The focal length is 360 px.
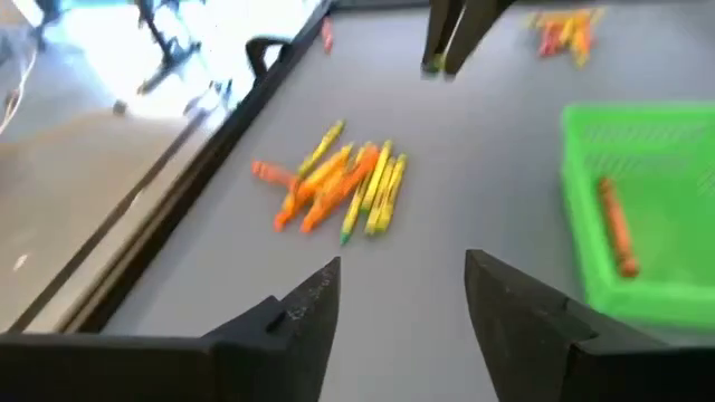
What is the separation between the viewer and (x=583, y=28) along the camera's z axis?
1.442ft

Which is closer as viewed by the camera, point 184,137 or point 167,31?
point 184,137

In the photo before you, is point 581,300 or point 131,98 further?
point 131,98

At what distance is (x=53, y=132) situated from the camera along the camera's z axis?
2251 millimetres

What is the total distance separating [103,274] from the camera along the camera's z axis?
27.3 centimetres

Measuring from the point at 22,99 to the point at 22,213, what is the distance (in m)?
1.46

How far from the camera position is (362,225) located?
0.29 m

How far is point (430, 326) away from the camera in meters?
0.23

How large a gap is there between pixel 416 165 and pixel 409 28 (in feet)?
0.97

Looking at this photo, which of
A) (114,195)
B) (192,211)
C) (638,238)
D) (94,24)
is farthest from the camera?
(94,24)

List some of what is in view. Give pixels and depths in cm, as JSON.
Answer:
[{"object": "green tray", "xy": [648, 225], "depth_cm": 25.3}]

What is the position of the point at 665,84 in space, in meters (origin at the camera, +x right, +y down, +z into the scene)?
(0.303, -0.120, 0.356)

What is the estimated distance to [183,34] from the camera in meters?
2.86

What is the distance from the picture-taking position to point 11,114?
251.0 cm

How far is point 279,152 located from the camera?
14.74 inches

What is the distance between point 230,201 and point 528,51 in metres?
0.39

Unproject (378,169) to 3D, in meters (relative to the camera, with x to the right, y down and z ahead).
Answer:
(0.015, -0.032, 0.324)

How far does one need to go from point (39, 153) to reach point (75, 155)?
275 millimetres
